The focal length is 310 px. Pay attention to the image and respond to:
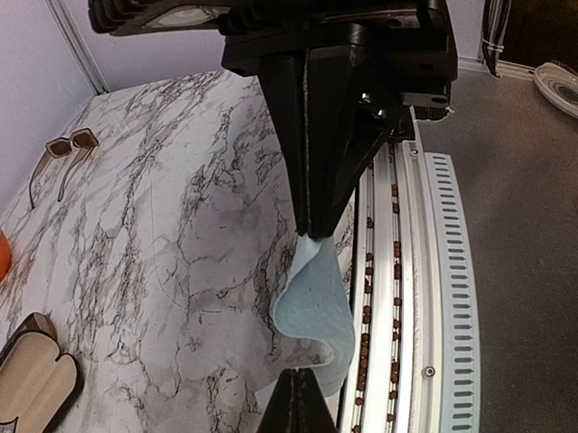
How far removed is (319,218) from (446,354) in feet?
0.690

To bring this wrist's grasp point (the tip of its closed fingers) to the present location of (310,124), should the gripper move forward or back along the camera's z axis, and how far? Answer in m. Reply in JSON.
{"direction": "forward", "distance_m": 0.019}

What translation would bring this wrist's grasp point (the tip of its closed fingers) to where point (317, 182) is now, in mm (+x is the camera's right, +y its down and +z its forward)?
(8, -69, 27)

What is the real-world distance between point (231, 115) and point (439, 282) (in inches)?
15.84

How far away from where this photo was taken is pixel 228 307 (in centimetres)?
29.5

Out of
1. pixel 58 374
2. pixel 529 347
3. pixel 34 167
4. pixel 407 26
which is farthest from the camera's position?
pixel 34 167

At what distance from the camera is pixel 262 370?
0.837ft

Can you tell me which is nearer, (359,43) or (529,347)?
(359,43)

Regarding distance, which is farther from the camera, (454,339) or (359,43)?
(454,339)

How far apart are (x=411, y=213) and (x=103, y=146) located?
55.7 cm

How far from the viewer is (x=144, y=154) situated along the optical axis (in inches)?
18.21

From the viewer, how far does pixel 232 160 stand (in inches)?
16.39

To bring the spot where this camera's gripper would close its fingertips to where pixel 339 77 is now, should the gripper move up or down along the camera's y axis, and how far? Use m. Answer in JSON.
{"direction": "up", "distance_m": 0.104}

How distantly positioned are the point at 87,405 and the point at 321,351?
27.0 centimetres

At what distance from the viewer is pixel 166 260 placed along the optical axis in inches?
13.27

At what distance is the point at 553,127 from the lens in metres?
0.386

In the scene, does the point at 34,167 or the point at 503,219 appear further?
the point at 34,167

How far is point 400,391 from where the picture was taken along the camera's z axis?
229mm

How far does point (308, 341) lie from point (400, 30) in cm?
24.9

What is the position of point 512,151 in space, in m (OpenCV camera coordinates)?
(0.323, -0.107, 0.365)

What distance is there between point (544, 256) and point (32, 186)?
89.7 cm

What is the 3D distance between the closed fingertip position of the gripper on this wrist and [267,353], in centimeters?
18.5

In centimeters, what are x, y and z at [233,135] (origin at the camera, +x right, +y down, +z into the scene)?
(-9.4, -13.3, 44.8)

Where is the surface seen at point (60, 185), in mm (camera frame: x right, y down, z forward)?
(-454, -72, 467)

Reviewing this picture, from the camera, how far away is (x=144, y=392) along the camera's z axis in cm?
25.0

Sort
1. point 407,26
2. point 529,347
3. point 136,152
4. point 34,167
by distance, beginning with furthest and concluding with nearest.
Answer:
point 34,167, point 136,152, point 529,347, point 407,26

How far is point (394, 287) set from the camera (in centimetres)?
28.8
